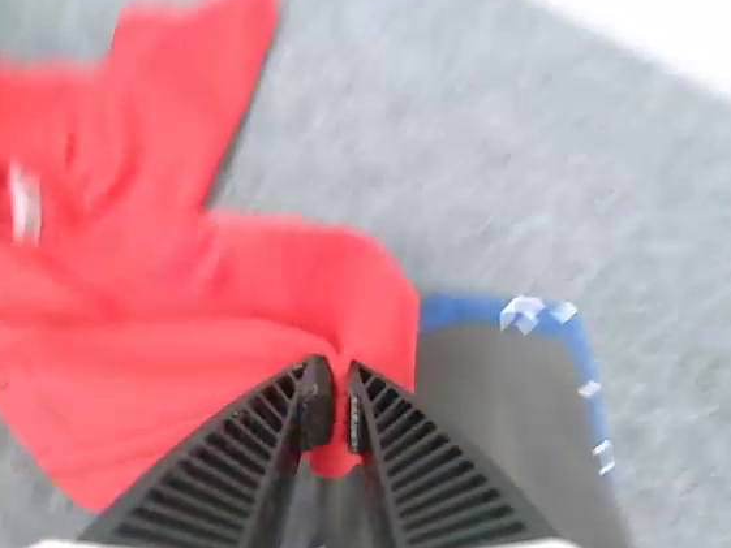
The estimated depth of pixel x=532, y=201 from the camera is 380 mm.
The estimated depth of pixel x=542, y=240 from the camera is 370 mm.
The estimated depth of pixel x=358, y=371 from the camera is 132 mm.
